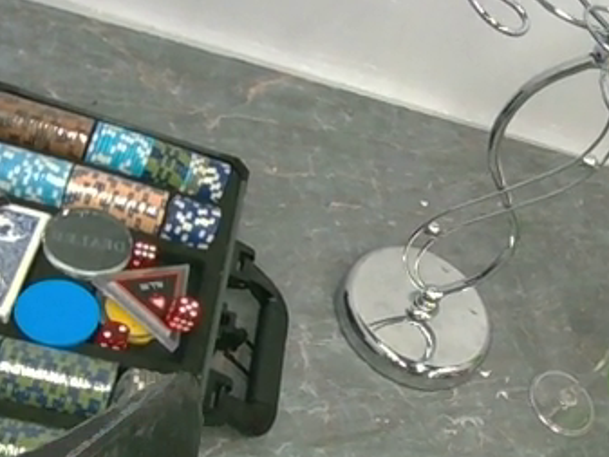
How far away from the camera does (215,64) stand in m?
0.846

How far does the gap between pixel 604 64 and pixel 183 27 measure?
50.4 centimetres

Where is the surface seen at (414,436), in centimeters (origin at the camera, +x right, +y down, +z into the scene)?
(8.9, 16.8, 61.6)

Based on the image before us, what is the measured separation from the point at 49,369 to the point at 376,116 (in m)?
0.496

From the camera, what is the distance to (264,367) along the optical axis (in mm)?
595

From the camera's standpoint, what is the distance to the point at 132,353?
1.780ft

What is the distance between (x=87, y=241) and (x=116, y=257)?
22mm

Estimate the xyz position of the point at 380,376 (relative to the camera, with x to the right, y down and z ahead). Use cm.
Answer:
(6.4, 12.4, 64.7)

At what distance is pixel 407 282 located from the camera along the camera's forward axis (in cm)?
69.6

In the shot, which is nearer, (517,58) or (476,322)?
(476,322)

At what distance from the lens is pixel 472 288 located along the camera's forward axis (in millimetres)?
721

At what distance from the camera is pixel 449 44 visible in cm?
88.7

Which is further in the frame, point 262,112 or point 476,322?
point 262,112

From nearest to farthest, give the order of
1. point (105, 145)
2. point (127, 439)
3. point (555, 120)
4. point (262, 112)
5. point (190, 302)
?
point (127, 439) < point (190, 302) < point (105, 145) < point (262, 112) < point (555, 120)

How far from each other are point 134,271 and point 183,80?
0.966 feet

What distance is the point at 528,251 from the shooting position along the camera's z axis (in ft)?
2.667

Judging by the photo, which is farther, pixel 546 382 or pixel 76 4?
pixel 76 4

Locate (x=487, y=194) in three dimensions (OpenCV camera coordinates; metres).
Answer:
(0.203, -0.038, 0.853)

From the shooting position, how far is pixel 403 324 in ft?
2.177

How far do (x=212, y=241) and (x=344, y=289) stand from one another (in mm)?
131

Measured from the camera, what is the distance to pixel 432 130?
0.896 meters

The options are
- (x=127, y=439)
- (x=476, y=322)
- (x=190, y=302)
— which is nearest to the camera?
(x=127, y=439)

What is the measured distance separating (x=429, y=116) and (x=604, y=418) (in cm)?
40.3
